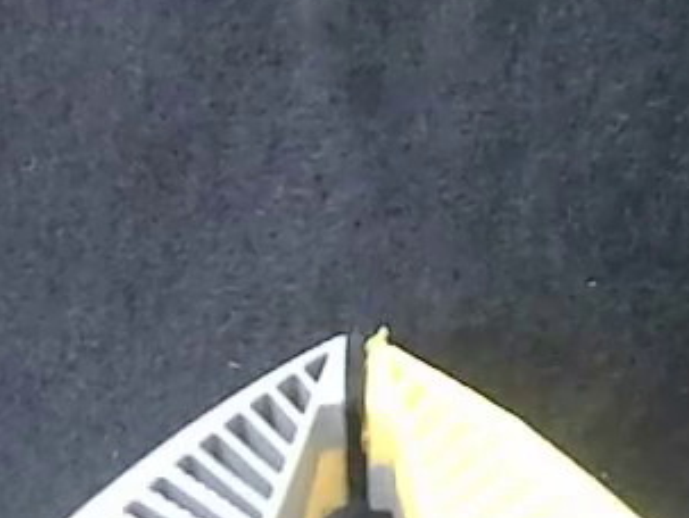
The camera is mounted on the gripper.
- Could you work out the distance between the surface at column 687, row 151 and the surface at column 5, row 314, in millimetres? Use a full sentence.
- The surface at column 687, row 151 and the surface at column 5, row 314 are 98 millimetres apart.
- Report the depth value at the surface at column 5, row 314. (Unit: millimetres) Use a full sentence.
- The range from the camera to the surface at column 5, row 314 is 152 millimetres.
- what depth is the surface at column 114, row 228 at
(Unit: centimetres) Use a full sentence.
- Measured from the camera, the surface at column 114, row 228 is 14.9 centimetres away.
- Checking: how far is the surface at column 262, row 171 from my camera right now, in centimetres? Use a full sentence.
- From the lens, the surface at column 262, row 171 is about 14.5 centimetres away.
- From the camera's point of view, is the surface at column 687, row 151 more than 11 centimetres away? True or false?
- true
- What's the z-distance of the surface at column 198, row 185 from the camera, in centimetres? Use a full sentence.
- The distance from the camera to the surface at column 198, row 185 is 14.6 centimetres.
